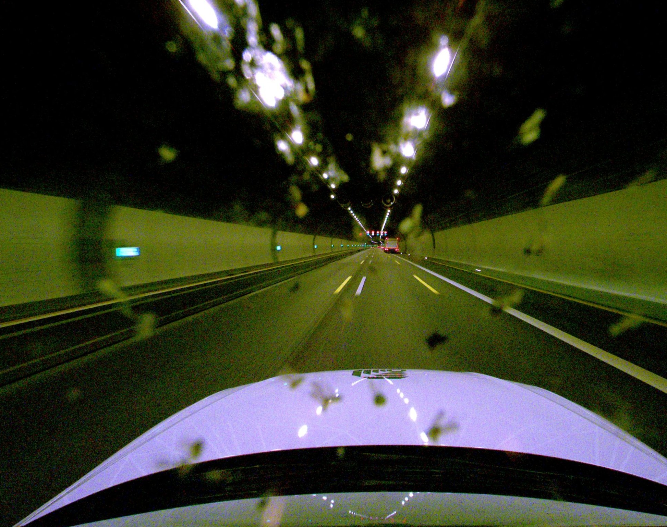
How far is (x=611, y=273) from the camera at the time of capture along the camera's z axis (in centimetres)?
903

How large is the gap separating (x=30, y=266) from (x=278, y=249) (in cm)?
2337

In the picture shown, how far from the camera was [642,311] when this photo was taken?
625 cm

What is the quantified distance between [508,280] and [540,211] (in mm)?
3180

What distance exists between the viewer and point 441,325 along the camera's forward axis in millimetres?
6132

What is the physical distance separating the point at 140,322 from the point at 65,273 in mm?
6762

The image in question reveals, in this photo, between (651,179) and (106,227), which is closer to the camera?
(651,179)

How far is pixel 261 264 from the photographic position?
89.7ft

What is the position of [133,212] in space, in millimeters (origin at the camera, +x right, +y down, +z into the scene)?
(-7704, -2029, 14025)

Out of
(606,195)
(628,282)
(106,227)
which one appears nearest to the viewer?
(628,282)

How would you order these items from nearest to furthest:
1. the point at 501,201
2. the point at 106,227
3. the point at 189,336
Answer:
the point at 189,336 → the point at 106,227 → the point at 501,201

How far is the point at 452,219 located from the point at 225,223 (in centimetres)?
1801

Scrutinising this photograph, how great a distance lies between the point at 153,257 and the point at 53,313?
6.52 metres

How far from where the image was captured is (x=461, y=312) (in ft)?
23.5

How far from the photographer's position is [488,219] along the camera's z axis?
19.1 metres

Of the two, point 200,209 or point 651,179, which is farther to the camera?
point 200,209

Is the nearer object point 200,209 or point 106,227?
point 106,227

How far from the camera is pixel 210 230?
20201 millimetres

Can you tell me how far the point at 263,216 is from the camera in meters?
27.3

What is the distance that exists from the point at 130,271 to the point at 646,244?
677 inches

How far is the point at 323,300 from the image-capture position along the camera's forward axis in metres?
9.38

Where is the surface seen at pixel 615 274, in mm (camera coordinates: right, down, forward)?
(8296, 347, 8854)

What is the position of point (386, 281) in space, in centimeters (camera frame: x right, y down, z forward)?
(227, 74, 1375)
